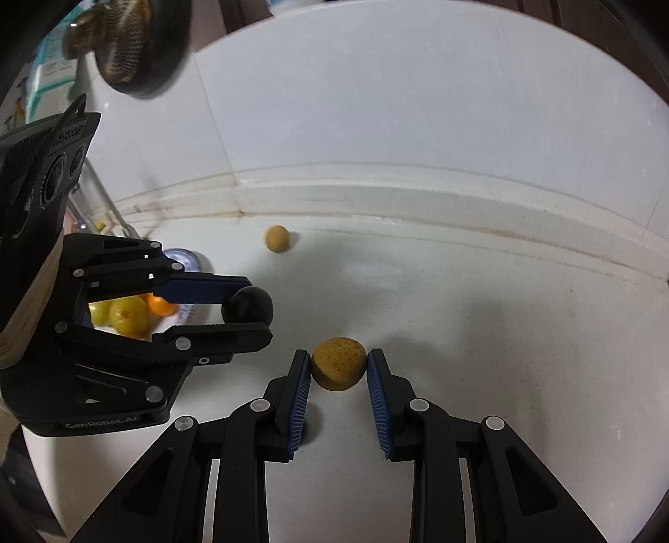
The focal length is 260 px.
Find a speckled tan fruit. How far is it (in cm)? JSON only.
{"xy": [340, 359], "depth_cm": 11.0}
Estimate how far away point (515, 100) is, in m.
0.142
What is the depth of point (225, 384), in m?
0.178
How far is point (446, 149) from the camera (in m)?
0.210
